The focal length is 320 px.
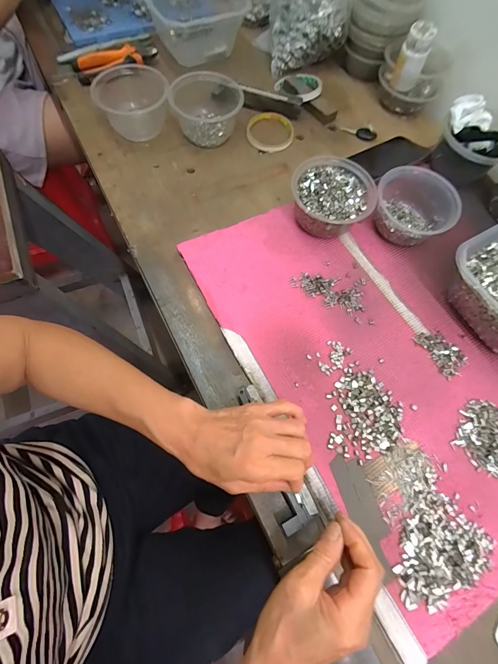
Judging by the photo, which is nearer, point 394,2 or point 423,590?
point 423,590

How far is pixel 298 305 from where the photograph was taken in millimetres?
433

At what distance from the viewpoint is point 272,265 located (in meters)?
0.45

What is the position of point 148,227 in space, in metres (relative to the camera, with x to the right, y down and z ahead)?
(-0.146, -0.153, 0.470)

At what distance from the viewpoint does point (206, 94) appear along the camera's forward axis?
1.802 ft

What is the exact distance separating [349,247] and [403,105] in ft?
1.12

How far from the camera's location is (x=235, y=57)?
2.125 feet

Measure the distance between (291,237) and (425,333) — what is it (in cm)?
22.4

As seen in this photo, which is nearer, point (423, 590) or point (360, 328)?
point (423, 590)

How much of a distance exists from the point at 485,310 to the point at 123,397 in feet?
1.40

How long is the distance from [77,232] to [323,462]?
0.76 metres

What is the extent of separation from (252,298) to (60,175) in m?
1.14

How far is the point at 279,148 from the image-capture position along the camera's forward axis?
54.8cm

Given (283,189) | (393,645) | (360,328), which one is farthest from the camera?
(283,189)

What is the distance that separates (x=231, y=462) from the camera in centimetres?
28.2

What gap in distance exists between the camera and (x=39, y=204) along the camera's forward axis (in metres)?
0.68

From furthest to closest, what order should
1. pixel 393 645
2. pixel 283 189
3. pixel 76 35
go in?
pixel 76 35 > pixel 283 189 > pixel 393 645

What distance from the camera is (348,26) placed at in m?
0.57

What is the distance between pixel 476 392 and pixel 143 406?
0.39 metres

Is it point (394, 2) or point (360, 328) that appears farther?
point (394, 2)

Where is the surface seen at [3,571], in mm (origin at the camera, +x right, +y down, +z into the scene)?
(-181, 177, 238)

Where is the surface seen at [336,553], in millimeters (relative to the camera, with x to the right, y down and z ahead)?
(74, 188, 273)

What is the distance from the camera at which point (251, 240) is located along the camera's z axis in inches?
18.25
